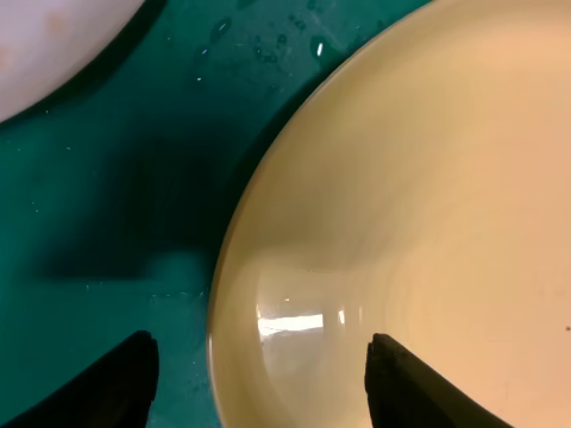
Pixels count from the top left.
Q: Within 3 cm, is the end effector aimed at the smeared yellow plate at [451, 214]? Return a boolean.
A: False
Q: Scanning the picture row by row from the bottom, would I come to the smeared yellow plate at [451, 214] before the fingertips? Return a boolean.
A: False.
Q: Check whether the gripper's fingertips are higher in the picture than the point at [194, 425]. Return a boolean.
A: True.
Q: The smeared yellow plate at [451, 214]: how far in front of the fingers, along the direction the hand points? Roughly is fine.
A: Something like 4 cm.
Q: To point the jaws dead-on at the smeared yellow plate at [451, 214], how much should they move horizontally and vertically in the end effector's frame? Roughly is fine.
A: It's 6 cm to the right and 2 cm up in the gripper's frame.
